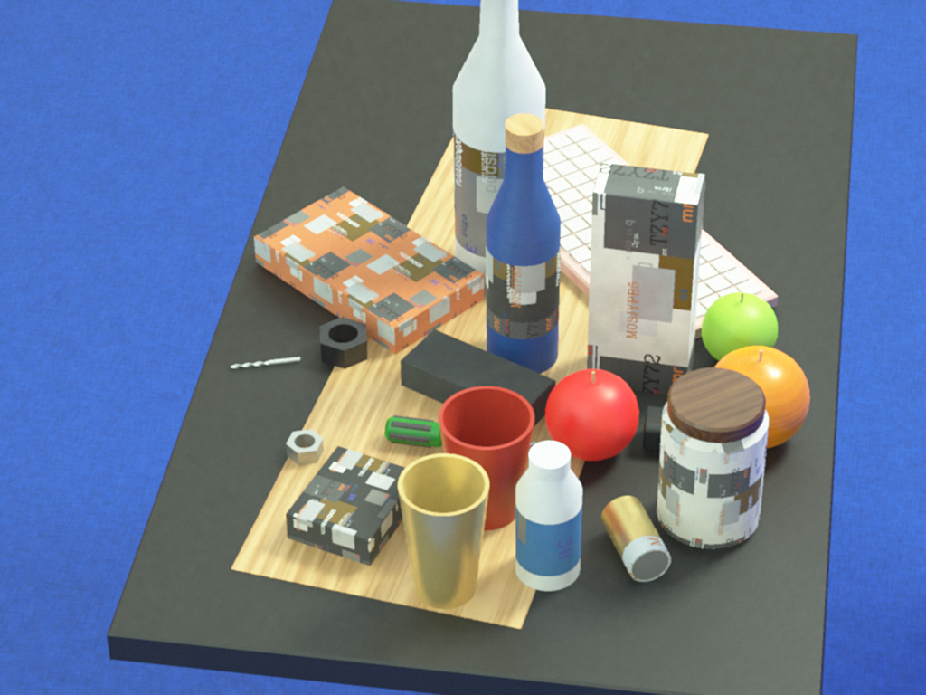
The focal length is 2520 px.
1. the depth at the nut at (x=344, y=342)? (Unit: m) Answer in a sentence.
The camera's distance to the nut at (x=344, y=342) comes out to 2.11 m.
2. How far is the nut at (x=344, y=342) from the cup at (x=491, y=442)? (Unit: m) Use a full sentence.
The distance of the nut at (x=344, y=342) from the cup at (x=491, y=442) is about 0.22 m.
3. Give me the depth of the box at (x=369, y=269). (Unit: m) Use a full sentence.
Relative to the camera, the box at (x=369, y=269) sits at a depth of 2.14 m.
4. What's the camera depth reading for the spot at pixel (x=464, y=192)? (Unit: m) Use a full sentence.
In camera coordinates, the spot at pixel (x=464, y=192) has a depth of 2.10 m.
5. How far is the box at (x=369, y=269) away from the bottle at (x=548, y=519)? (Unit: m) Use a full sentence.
The segment joining the box at (x=369, y=269) and the bottle at (x=548, y=519) has a length of 0.39 m.
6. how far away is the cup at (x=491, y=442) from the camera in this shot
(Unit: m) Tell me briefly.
The depth of the cup at (x=491, y=442) is 1.95 m.
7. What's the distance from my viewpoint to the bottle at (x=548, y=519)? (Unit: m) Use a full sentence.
In camera coordinates, the bottle at (x=548, y=519) has a depth of 1.84 m.
